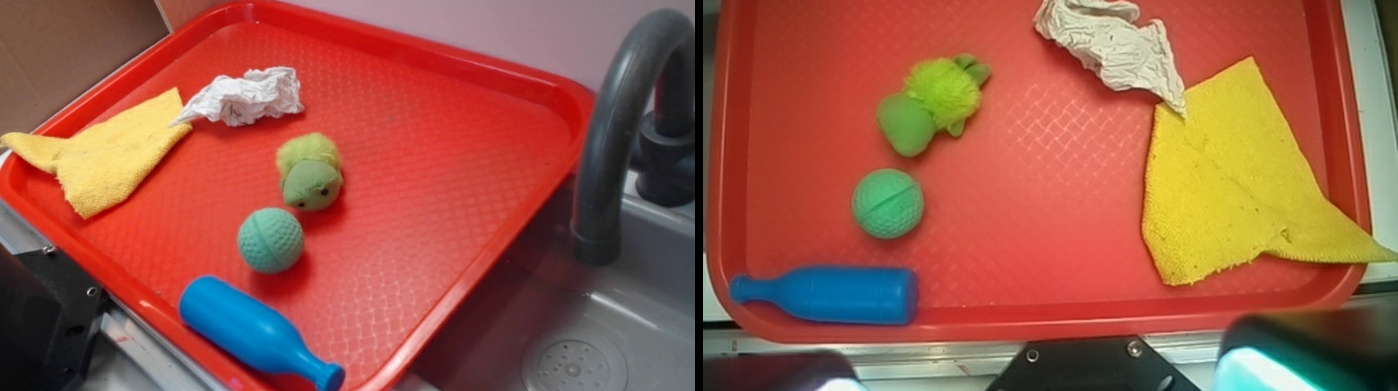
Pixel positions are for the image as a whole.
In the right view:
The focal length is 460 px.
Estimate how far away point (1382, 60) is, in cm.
30.9
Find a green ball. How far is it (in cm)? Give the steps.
Location: (889, 202)
Edges: (853, 203), (924, 203)
Size in the image = 924 − 853 = 71 px
Real size ≈ 3.8 cm
Distance from the camera = focal length × real size ÷ size in the image = 460 × 3.8 ÷ 71 = 24.6 cm
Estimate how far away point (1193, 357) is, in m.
0.28
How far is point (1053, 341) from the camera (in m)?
0.26
